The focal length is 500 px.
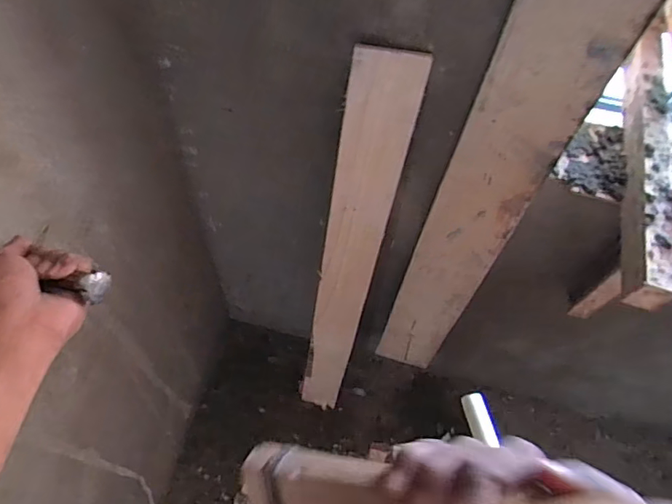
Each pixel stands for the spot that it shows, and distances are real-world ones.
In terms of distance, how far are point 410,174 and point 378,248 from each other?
0.16 metres

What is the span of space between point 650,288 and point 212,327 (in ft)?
3.37

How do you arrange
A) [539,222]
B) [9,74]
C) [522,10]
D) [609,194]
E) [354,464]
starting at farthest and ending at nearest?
[539,222] → [609,194] → [522,10] → [9,74] → [354,464]

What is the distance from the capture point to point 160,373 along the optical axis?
1091 millimetres

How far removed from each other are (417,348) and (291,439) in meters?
0.52

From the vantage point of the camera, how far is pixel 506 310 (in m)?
1.39

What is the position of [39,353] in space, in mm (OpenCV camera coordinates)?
(-202, 69, 331)

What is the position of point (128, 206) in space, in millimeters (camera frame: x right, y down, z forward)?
(-325, -71, 767)

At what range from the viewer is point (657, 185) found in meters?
0.67

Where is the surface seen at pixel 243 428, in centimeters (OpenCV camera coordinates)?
(-28.6, 54.5, 152.7)

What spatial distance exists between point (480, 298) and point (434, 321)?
0.34 meters

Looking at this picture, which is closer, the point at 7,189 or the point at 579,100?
the point at 7,189

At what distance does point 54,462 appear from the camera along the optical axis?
711 mm

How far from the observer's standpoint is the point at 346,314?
1.09 metres

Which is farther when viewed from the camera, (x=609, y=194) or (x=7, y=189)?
(x=609, y=194)

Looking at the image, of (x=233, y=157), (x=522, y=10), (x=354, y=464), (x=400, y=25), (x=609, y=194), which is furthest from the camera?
(x=233, y=157)

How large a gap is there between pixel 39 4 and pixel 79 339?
16.74 inches

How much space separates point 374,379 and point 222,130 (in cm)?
87.9

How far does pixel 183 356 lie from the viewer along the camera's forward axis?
3.901 feet

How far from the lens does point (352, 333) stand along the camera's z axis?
3.768 feet

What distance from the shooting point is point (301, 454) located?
0.899 ft

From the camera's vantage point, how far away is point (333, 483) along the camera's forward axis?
0.831ft

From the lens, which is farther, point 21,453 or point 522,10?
point 21,453
